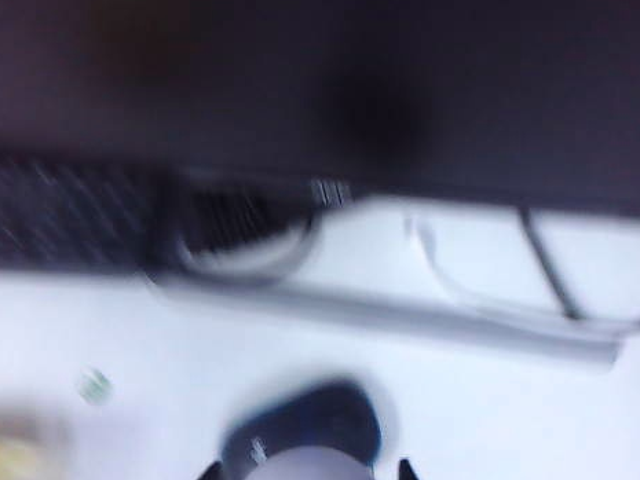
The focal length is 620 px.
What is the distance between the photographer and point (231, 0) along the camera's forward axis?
0.234 metres

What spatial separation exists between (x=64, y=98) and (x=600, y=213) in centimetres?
28.4

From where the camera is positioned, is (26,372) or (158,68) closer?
(158,68)

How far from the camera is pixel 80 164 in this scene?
40.3 cm

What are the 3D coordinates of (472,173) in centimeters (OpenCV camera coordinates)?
(7.8, -3.4, 31.4)

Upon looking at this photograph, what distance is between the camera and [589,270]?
40.2cm

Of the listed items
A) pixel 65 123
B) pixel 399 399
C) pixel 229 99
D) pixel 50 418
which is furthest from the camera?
pixel 50 418

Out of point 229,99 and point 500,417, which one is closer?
point 229,99

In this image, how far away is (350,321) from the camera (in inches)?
16.51

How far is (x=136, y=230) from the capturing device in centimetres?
44.6

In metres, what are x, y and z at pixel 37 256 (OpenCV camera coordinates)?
(-0.193, 0.011, 0.451)

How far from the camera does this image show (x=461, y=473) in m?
0.369

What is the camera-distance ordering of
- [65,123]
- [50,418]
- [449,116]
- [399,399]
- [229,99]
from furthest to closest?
[50,418]
[399,399]
[65,123]
[229,99]
[449,116]

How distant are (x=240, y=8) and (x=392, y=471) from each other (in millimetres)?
275

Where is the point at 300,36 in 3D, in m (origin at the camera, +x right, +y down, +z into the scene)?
(-0.007, -0.079, 0.244)

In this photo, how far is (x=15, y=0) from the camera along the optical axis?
261mm

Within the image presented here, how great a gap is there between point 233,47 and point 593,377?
0.287 metres

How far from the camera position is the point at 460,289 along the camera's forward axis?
0.414m

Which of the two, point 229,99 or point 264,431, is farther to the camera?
point 264,431

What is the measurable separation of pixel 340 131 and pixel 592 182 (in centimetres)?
12.6

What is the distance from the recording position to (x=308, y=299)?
42.7 centimetres

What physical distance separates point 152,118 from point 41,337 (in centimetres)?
21.1

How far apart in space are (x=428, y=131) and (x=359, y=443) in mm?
189
